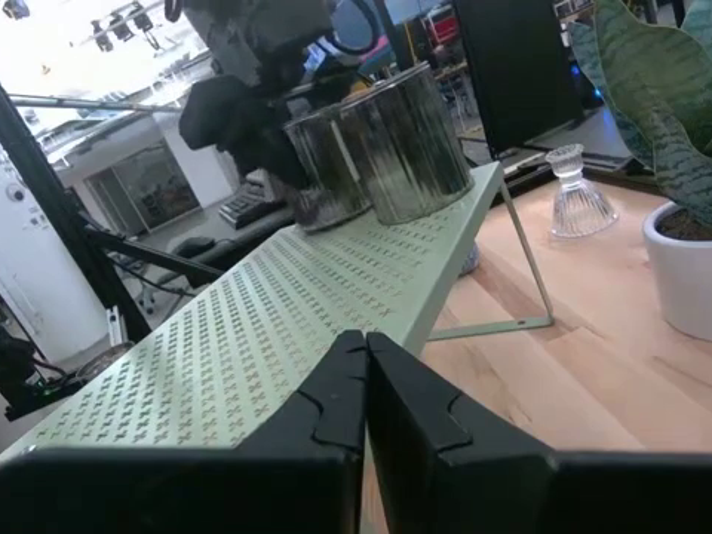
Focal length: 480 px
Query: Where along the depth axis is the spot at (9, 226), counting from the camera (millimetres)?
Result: 3308 millimetres.
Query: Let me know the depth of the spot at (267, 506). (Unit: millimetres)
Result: 35 millimetres.
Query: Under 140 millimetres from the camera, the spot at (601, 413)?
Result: No.
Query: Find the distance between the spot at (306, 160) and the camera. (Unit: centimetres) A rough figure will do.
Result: 38 centimetres.
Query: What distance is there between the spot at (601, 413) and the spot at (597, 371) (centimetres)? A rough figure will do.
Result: 4 centimetres.
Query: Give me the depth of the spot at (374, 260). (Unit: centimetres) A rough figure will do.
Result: 30 centimetres.
